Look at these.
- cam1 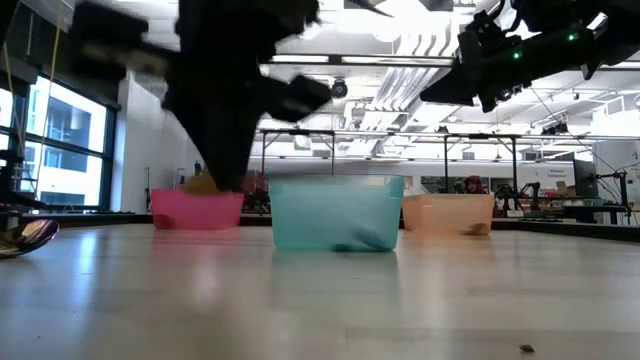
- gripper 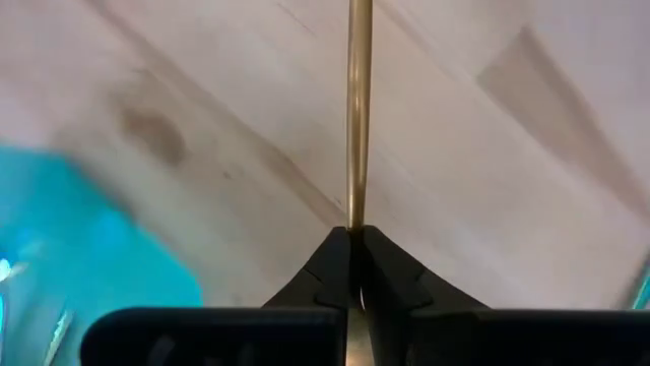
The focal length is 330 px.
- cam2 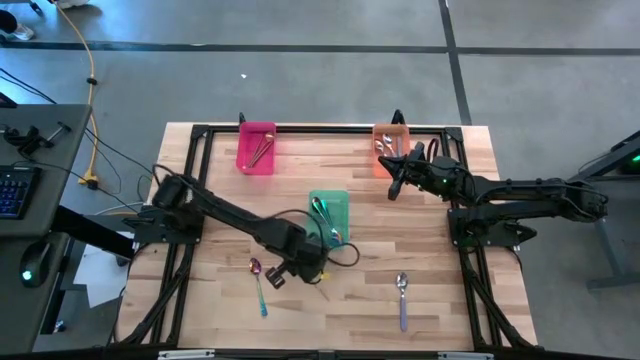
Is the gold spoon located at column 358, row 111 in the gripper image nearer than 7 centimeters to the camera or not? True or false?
False.

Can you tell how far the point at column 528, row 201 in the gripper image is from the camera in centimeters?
14.4 centimeters.

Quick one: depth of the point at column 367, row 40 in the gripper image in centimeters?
13.6 centimeters.

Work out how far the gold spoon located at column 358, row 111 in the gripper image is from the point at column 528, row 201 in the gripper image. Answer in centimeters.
8.5 centimeters.

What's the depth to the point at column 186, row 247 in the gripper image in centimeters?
15.1 centimeters.

